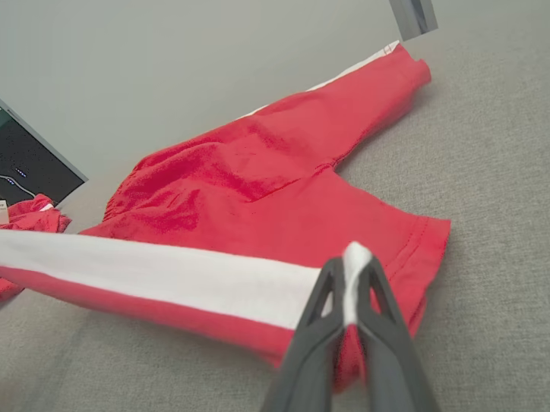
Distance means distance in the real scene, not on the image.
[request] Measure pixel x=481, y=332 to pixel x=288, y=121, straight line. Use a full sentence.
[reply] The 3D distance between pixel x=481, y=332 and pixel x=288, y=121 comes to 23.3 centimeters.
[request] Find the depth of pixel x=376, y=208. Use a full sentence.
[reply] The depth of pixel x=376, y=208 is 22.7 centimeters.
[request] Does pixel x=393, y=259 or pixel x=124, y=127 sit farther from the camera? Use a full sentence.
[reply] Seen from the camera, of pixel x=393, y=259 and pixel x=124, y=127 the further one is pixel x=124, y=127.
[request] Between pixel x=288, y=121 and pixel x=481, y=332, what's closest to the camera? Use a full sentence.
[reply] Between pixel x=288, y=121 and pixel x=481, y=332, the lens is nearest to pixel x=481, y=332.
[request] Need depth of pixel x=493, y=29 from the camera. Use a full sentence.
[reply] The camera depth at pixel x=493, y=29 is 33.0 centimeters.
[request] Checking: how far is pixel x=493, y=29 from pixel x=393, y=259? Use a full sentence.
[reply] A straight line from pixel x=493, y=29 to pixel x=393, y=259 would be 28.3 centimeters long.
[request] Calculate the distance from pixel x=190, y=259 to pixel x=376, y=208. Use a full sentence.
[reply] As the crow flies, pixel x=190, y=259 to pixel x=376, y=208 is 11.3 centimeters.
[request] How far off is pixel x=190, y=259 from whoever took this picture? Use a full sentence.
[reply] The camera sees pixel x=190, y=259 at a depth of 18.2 centimeters.
